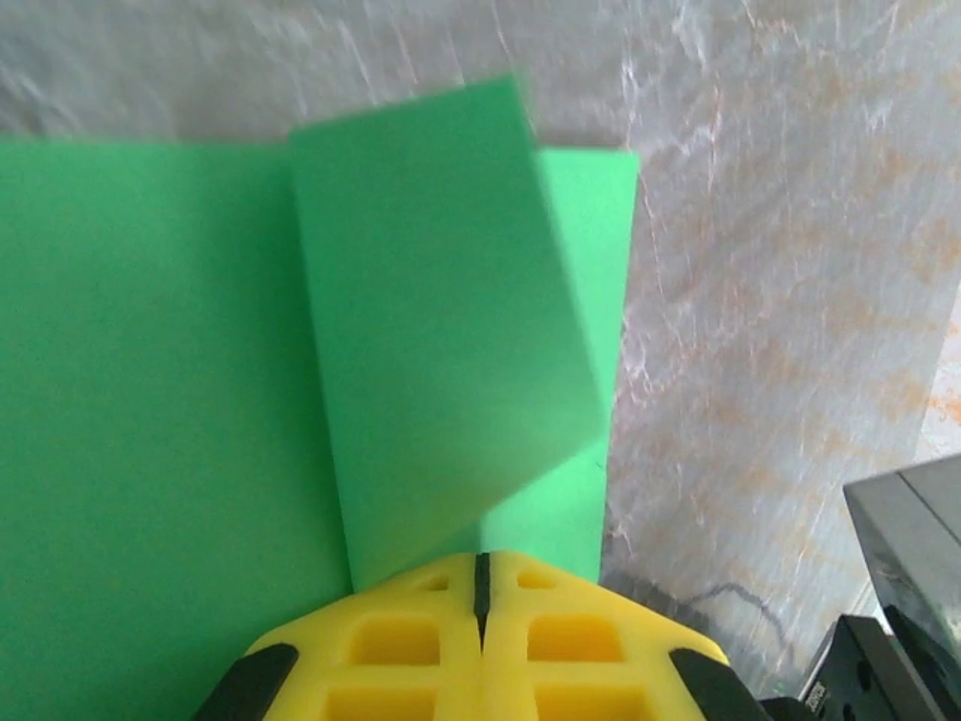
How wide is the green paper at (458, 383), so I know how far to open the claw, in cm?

3.2

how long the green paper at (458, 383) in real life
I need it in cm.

5.2

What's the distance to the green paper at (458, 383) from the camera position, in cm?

7.2

